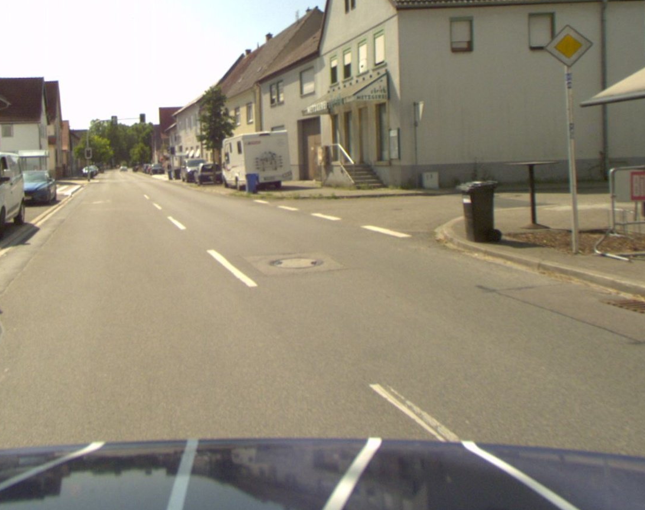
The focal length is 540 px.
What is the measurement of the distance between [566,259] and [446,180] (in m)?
13.6

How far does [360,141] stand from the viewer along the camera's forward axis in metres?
24.8

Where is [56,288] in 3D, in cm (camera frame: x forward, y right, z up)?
(705, -370, -52)

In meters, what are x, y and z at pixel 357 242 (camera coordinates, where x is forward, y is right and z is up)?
(10.95, 0.57, 0.27)

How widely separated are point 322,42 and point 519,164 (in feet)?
38.5

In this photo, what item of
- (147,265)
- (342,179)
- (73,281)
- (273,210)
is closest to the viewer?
(73,281)

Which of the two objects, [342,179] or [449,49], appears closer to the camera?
[449,49]

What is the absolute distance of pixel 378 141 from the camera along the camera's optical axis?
75.9ft

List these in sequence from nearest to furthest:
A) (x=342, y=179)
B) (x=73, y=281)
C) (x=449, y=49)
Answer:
1. (x=73, y=281)
2. (x=449, y=49)
3. (x=342, y=179)

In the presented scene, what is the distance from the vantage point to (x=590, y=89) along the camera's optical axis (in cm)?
2233

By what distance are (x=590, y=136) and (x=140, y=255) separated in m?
19.0

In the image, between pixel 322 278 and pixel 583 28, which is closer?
pixel 322 278

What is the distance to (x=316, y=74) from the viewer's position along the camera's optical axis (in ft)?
95.9

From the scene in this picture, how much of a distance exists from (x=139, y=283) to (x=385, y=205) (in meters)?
11.4

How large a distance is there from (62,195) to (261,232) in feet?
61.5

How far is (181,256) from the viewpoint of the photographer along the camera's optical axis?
940 cm

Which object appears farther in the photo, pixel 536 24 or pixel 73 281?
pixel 536 24

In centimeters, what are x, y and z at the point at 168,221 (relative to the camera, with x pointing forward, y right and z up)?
(1464, -435, 89)

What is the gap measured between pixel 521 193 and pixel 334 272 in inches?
545

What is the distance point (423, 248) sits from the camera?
33.7 feet

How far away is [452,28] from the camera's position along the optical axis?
20876 millimetres

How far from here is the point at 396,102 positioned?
2135 cm

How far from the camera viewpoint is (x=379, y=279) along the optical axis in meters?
7.91
